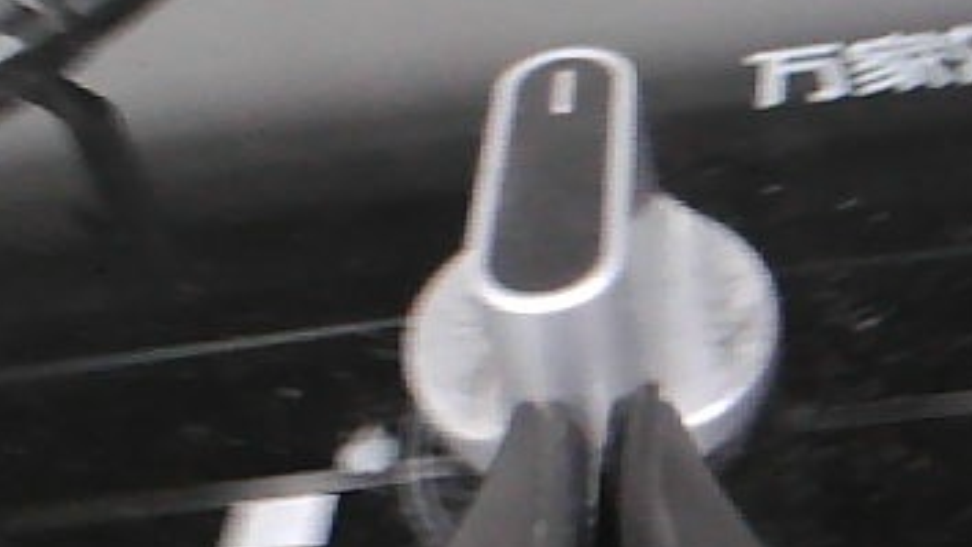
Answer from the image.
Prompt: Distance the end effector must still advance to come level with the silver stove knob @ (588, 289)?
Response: 17mm

